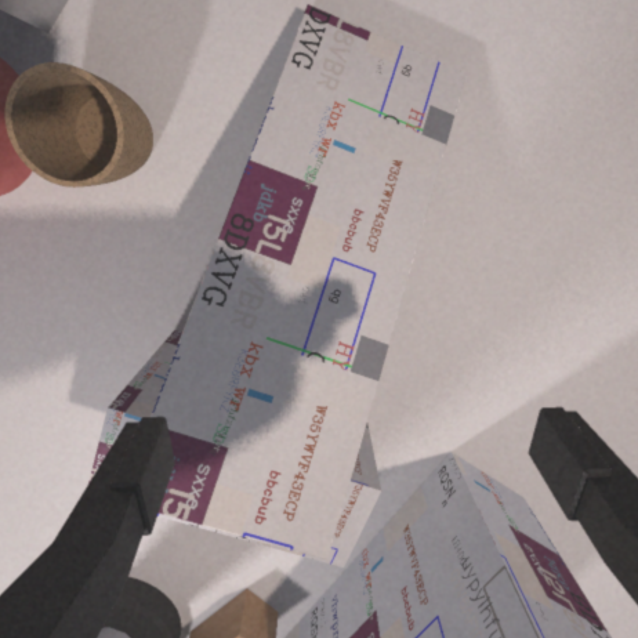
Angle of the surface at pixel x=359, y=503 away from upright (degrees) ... 90
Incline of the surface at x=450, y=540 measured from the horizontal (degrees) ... 90
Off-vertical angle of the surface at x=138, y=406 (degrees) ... 0
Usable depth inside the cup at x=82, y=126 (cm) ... 4.6
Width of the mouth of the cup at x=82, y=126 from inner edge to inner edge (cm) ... 4.1
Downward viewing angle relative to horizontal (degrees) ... 72
